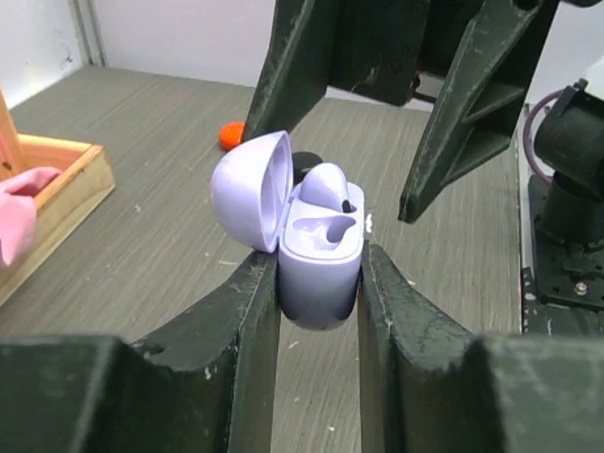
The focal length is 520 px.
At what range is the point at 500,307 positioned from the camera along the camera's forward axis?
0.44 metres

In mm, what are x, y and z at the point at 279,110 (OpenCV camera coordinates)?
(-8, -41, 181)

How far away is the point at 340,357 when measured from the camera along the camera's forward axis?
0.41 m

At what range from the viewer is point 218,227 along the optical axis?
20.97 inches

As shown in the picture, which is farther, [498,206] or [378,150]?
[378,150]

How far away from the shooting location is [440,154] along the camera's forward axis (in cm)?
15.8

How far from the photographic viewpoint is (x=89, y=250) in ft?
1.67

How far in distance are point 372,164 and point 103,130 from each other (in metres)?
0.36

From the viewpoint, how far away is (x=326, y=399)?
37.8 cm

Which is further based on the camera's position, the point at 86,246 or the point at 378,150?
the point at 378,150

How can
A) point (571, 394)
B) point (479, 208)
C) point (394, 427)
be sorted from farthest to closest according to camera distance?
point (479, 208) > point (394, 427) > point (571, 394)

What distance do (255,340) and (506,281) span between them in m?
0.42

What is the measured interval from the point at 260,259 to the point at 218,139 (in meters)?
0.55

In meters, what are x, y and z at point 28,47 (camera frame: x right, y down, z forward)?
(-0.417, -0.273, 0.780)

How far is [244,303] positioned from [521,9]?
5.18 inches

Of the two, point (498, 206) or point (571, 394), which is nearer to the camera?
point (571, 394)

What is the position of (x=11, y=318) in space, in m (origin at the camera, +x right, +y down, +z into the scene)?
(-0.243, 0.076, 0.443)

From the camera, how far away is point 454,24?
0.19 metres

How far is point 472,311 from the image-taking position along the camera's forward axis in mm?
439

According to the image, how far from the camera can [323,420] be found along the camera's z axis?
1.200 ft

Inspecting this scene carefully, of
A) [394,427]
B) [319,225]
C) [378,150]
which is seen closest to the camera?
[394,427]

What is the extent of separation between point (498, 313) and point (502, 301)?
0.01 m

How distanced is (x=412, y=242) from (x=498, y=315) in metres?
0.11
